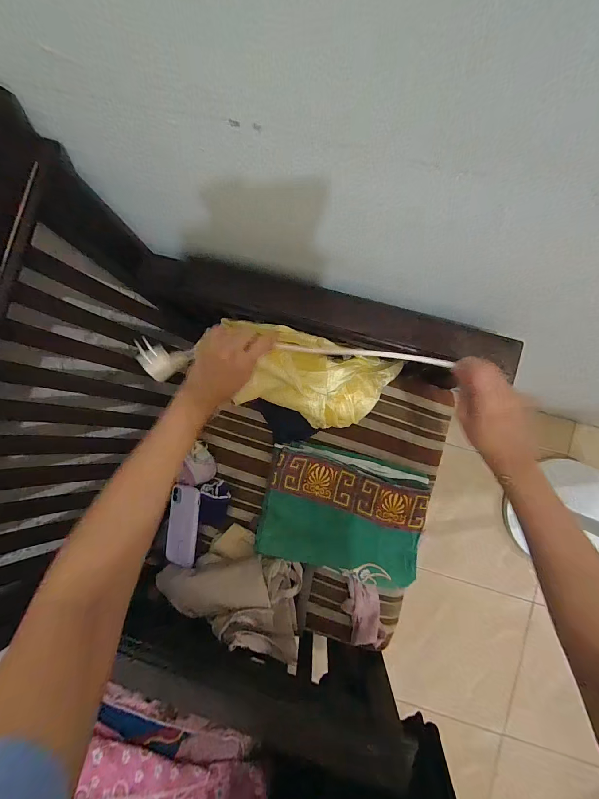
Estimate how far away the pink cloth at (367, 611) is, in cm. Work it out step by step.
Endpoints: (354, 575), (367, 647)
Real size ≈ 13.8 cm
Size in pixels = sqrt((367 - 354)^2 + (647 - 575)^2) = 73 px
Focal length ≈ 310 px
Distance from the camera = focal length * real size / size in pixels = 310 * 13.8 / 73 = 58.6 cm
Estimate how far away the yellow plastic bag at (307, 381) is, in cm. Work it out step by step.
Endpoints: (235, 322), (400, 371)
Real size ≈ 29.1 cm
Size in pixels = sqrt((400 - 235)^2 + (371 - 322)^2) = 172 px
Distance from the camera = focal length * real size / size in pixels = 310 * 29.1 / 172 = 52.4 cm
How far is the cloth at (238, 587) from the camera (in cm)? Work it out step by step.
Endpoints: (159, 572), (295, 665)
Real size ≈ 29.8 cm
Size in pixels = sqrt((295 - 159)^2 + (665 - 572)^2) = 165 px
Distance from the camera = focal length * real size / size in pixels = 310 * 29.8 / 165 = 56.0 cm
